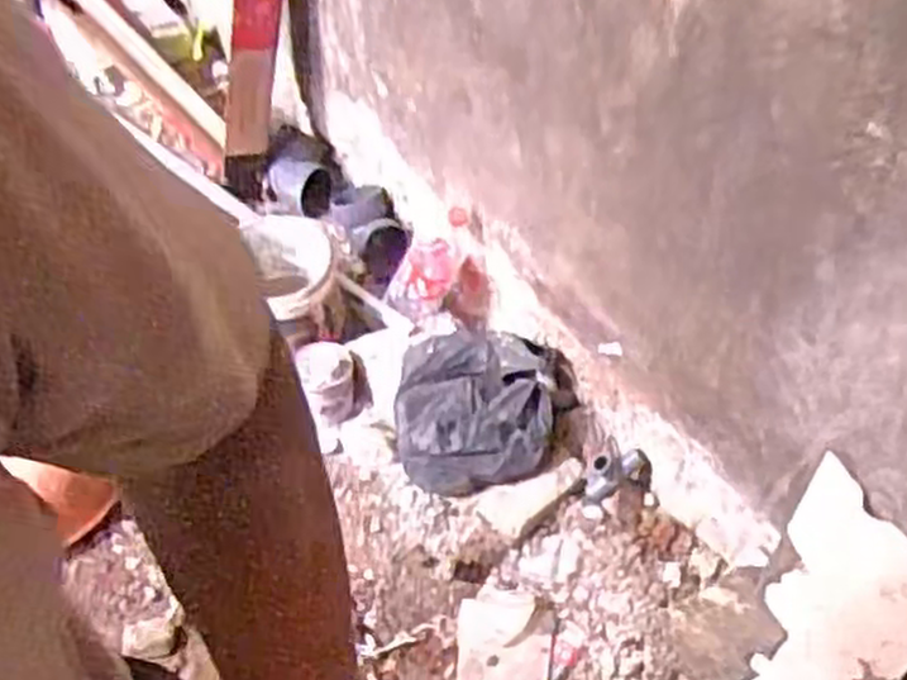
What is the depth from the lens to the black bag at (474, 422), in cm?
158.8
